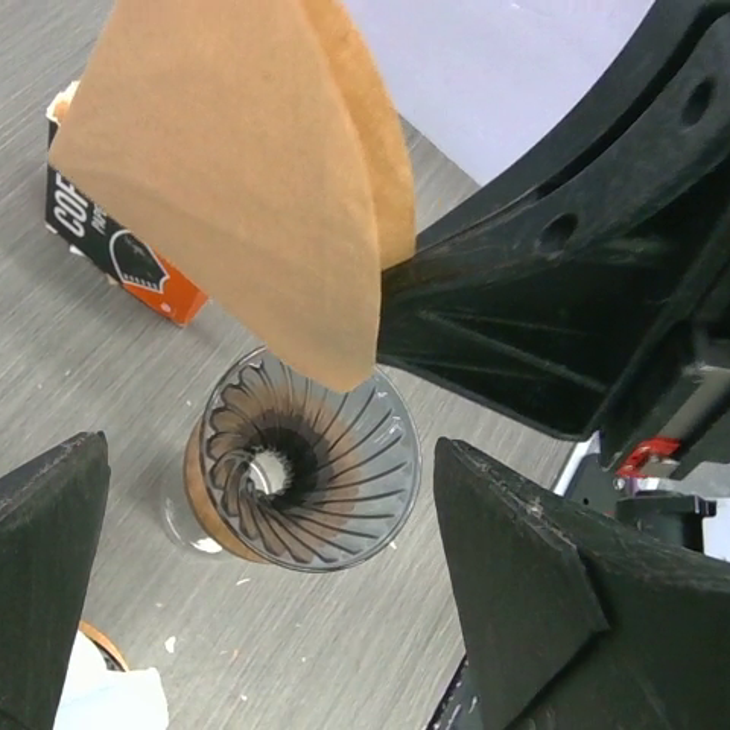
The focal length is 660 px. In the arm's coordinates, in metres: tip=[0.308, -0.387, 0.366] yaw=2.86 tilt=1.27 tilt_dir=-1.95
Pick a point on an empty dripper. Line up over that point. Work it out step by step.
Empty dripper: at (306, 458)
Going straight down, the gripper lands at: (124, 568)
Gap right in the picture ~ 0.081 m
Gap up in the picture ~ 0.051 m
Picture right, in the arm's axes = (cos(yaw), sin(yaw)) = (cos(2.86), sin(2.86)) = (-0.961, 0.278)
Picture up, in the arm's axes = (-sin(yaw), cos(yaw)) = (-0.278, -0.961)
Move = gap right * picture right + gap up * picture up = 0.081 * (-0.961, 0.278) + 0.051 * (-0.278, -0.961) = (-0.092, -0.026) m
New position = tip + move = (0.308, -0.387) + (-0.092, -0.026) = (0.216, -0.413) m
Length of the move = sqrt((-0.092)**2 + (-0.026)**2) = 0.096 m
Lined up before the move (within 0.02 m)? 0.096 >= 0.02, so no
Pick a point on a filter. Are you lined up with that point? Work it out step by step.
Filter: at (244, 169)
Going straight down, the gripper lands at: (124, 568)
Gap right in the picture ~ -0.015 m (as if seen from straight overhead; perspective puts the point's pixel right of the landing spot)
Gap up in the picture ~ 0.052 m
Picture right, in the arm's axes = (cos(yaw), sin(yaw)) = (cos(2.86), sin(2.86)) = (-0.961, 0.278)
Picture up, in the arm's axes = (-sin(yaw), cos(yaw)) = (-0.278, -0.961)
Move = gap right * picture right + gap up * picture up = -0.015 * (-0.961, 0.278) + 0.052 * (-0.278, -0.961) = (0.000, -0.054) m
New position = tip + move = (0.308, -0.387) + (0.000, -0.054) = (0.308, -0.441) m
Length of the move = sqrt(0.000**2 + (-0.054)**2) = 0.054 m
Lined up (within 0.02 m)? 0.054 >= 0.02, so no
